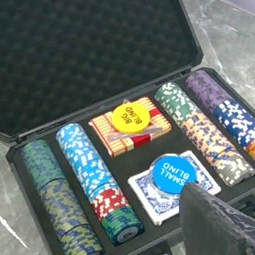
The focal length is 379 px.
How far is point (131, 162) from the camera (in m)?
0.479
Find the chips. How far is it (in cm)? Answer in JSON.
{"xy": [85, 181], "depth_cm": 45.5}
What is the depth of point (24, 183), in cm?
47.4
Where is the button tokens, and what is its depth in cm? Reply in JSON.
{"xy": [171, 169], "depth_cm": 44.3}
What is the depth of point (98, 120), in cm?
51.7
